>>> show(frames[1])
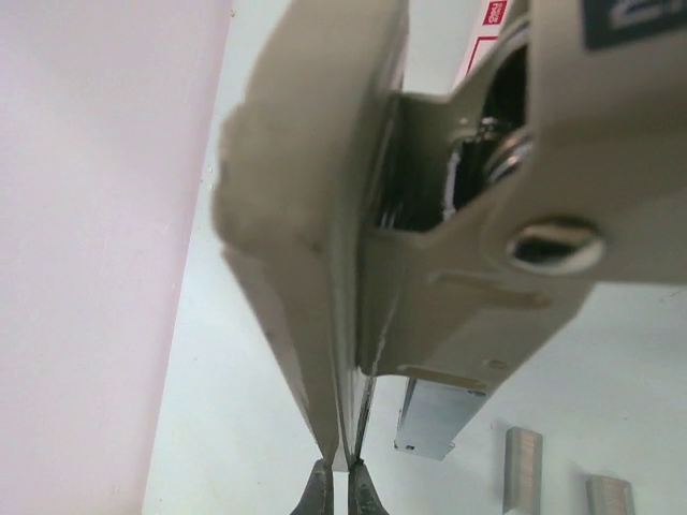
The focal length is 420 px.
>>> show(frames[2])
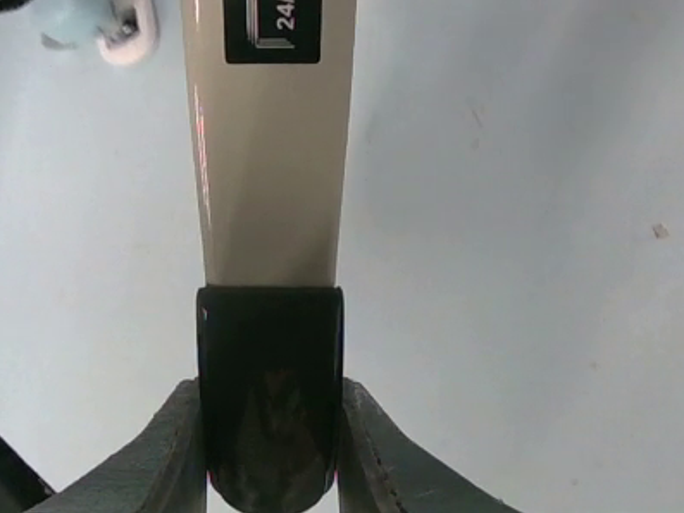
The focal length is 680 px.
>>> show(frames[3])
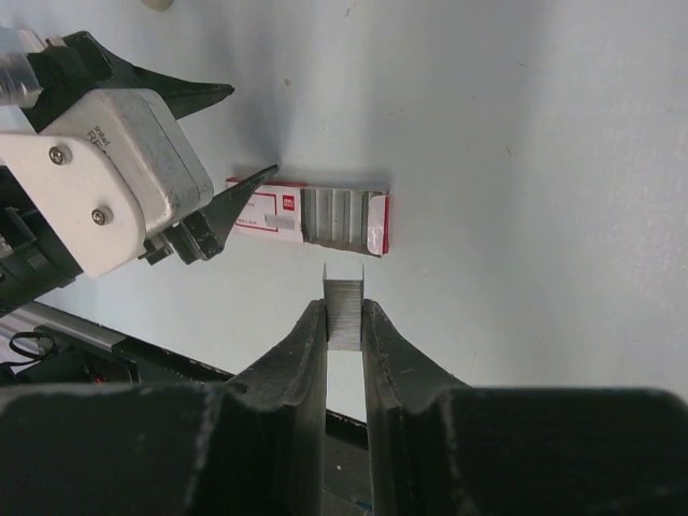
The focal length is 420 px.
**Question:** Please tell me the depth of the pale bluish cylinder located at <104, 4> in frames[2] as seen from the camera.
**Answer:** 275 mm.

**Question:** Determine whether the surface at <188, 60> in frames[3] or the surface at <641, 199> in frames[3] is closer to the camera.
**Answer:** The surface at <641, 199> in frames[3].

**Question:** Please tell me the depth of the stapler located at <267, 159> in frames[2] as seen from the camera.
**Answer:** 121 mm.

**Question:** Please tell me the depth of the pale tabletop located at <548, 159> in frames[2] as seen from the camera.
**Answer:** 232 mm.

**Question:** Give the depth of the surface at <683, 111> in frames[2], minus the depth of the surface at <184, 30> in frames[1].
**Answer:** -209 mm.

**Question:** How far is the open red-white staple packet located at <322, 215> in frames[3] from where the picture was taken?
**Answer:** 285 mm.

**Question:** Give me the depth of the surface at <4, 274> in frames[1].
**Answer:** 449 mm.

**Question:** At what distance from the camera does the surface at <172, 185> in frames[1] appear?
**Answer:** 506 mm.

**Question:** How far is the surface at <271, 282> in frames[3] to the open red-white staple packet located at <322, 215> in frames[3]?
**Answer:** 79 mm.

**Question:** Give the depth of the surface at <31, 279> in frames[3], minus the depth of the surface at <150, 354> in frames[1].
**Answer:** -441 mm.

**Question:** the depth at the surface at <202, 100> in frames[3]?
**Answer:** 250 mm.

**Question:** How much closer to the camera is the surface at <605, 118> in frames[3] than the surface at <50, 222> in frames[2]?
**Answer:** 143 mm.

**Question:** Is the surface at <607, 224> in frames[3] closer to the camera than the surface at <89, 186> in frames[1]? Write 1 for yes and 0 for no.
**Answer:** 1

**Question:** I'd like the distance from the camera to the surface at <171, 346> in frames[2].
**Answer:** 301 mm.

